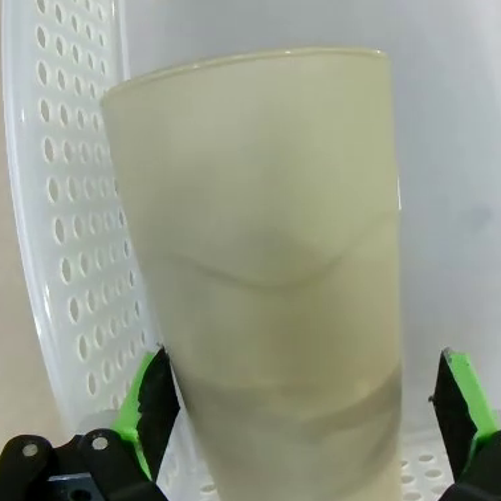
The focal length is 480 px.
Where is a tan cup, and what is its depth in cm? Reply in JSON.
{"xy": [255, 161], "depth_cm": 9.8}
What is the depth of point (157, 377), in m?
0.123
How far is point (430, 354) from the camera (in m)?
0.202
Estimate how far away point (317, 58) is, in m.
0.098
